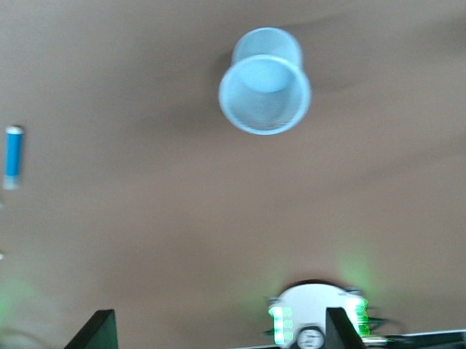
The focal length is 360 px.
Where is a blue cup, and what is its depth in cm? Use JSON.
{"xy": [264, 93], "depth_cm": 45.4}
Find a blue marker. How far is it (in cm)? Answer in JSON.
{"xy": [15, 134], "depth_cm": 53.2}
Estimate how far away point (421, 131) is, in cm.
47.6
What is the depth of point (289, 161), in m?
0.527
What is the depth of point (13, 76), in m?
0.482
